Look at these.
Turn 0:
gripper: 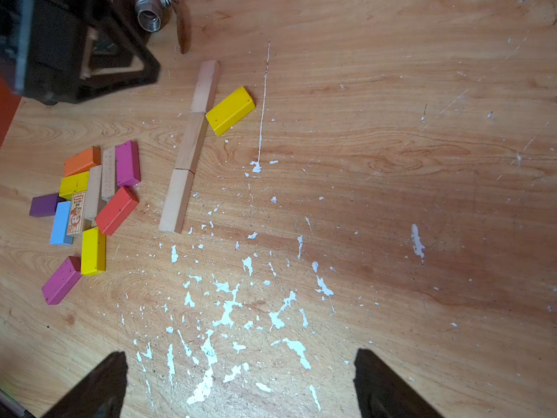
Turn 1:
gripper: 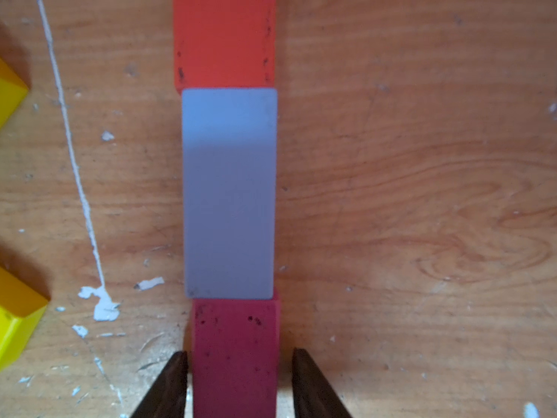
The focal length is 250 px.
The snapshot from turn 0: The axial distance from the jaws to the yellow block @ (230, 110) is 11.1 inches.
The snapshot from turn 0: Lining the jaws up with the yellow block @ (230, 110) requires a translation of 0.7 inches left and 2.4 inches up.
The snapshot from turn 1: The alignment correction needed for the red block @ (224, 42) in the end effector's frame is 0.2 inches left and 3.9 inches up.
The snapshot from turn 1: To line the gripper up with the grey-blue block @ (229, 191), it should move 0.2 inches left and 2.4 inches up.
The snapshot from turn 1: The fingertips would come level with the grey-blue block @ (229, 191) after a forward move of 0.5 inches.
